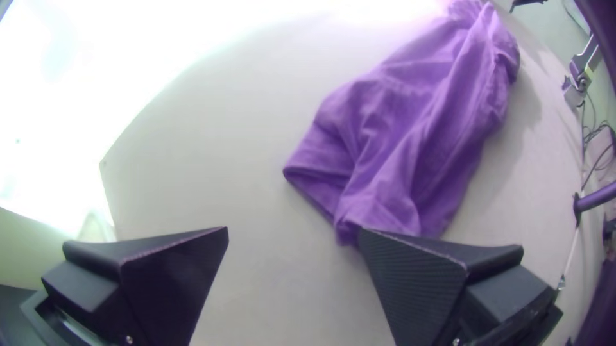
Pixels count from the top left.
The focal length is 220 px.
The depth offset of the spot at pixel x=367, y=38 relative to the spot at pixel x=116, y=261 is 26.1cm.
The spot at pixel x=116, y=261 and the spot at pixel x=357, y=264 sit about 20.7cm from each other.
The camera is separated from the spot at pixel x=357, y=264 by 20.3cm.
The range from the camera to the spot at pixel x=141, y=107 is 35.1cm.
